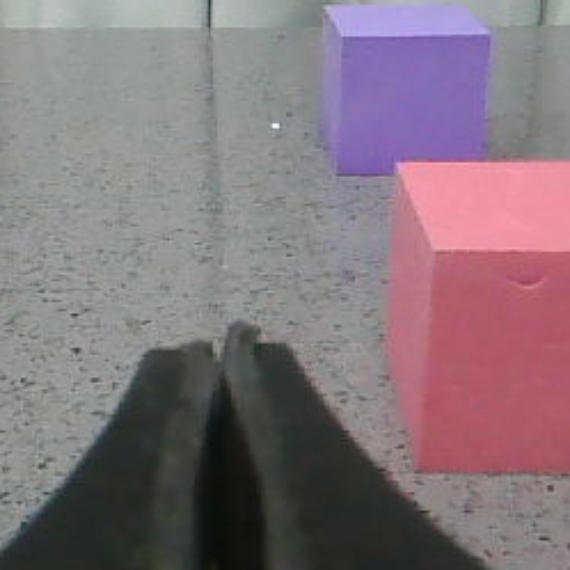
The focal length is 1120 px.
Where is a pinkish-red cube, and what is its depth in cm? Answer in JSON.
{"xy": [541, 278], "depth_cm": 25.7}
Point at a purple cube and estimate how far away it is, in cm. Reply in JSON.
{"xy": [404, 62], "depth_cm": 45.0}
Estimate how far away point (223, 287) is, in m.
0.369
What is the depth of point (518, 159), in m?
0.484
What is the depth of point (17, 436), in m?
0.291
